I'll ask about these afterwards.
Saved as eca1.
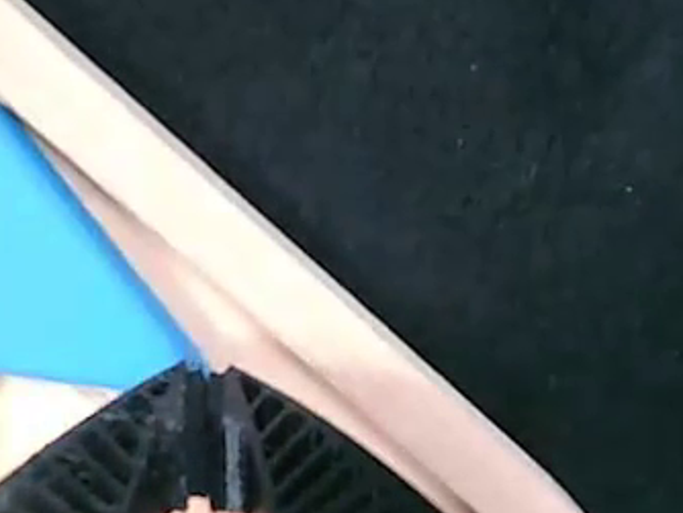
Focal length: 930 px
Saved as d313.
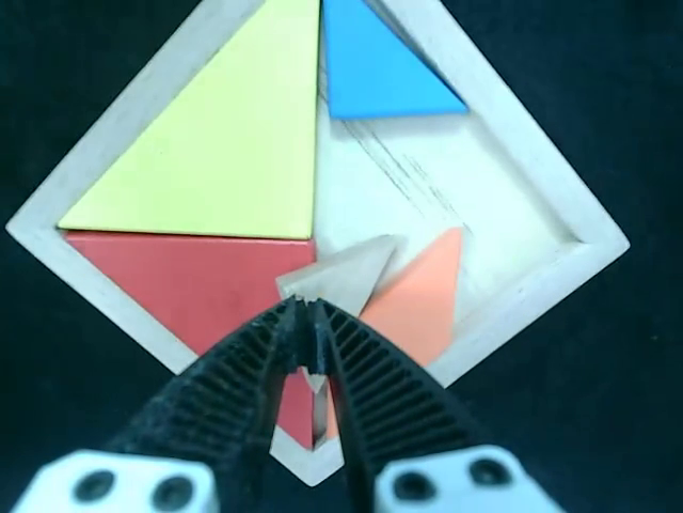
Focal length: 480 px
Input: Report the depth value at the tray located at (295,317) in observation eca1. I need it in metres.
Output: Somewhere near 0.128 m.
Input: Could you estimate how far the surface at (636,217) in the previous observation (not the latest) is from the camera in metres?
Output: Around 0.134 m.
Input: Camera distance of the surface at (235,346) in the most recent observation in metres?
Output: Around 0.108 m.
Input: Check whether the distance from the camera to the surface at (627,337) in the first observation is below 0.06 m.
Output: No
